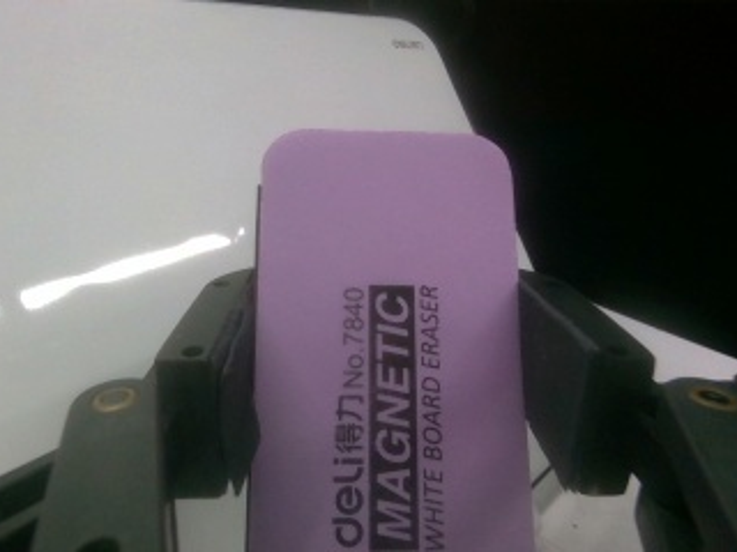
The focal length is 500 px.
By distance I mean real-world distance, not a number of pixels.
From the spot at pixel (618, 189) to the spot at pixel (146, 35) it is 1293 millimetres.
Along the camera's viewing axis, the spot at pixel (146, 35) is 215 millimetres out.
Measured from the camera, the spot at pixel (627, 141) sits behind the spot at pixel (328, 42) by 965 millimetres.
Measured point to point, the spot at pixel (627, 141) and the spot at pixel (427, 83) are 1111 millimetres apart.
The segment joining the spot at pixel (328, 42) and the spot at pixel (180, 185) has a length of 139 millimetres.
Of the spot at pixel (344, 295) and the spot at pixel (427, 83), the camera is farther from the spot at pixel (427, 83).
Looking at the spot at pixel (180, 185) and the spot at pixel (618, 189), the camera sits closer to the spot at pixel (180, 185).
